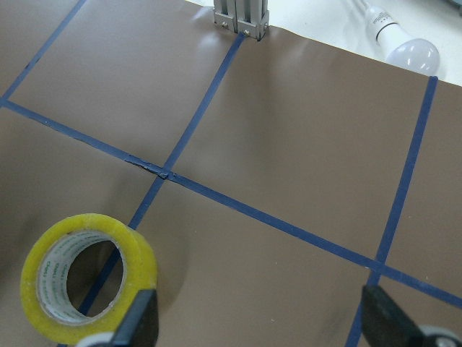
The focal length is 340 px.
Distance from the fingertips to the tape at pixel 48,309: 22.7 centimeters.
